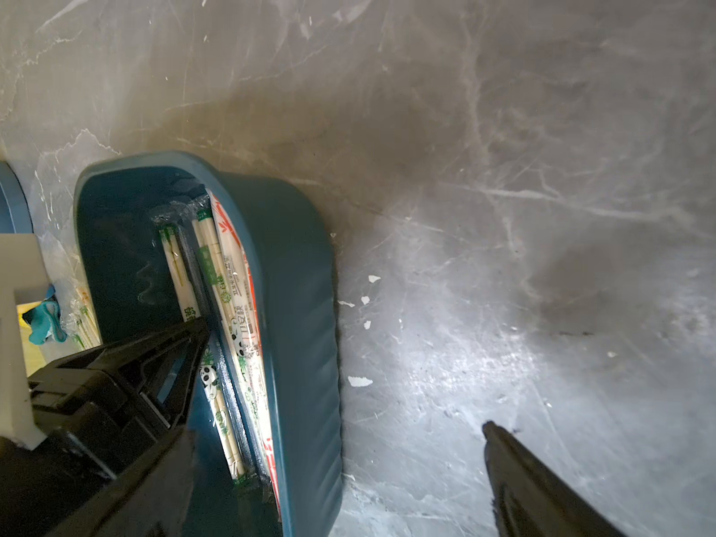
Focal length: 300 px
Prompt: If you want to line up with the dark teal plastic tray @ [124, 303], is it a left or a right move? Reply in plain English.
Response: Left!

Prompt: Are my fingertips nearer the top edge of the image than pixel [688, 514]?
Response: Yes.

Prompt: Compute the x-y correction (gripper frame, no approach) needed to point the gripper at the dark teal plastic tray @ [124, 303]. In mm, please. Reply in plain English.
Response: Shift 140 millimeters left and 22 millimeters down.

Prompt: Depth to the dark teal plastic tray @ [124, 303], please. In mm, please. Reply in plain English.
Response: Somewhere near 204 millimeters.

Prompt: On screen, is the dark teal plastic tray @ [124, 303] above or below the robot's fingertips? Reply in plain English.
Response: In the frame, the dark teal plastic tray @ [124, 303] is above the robot's fingertips.

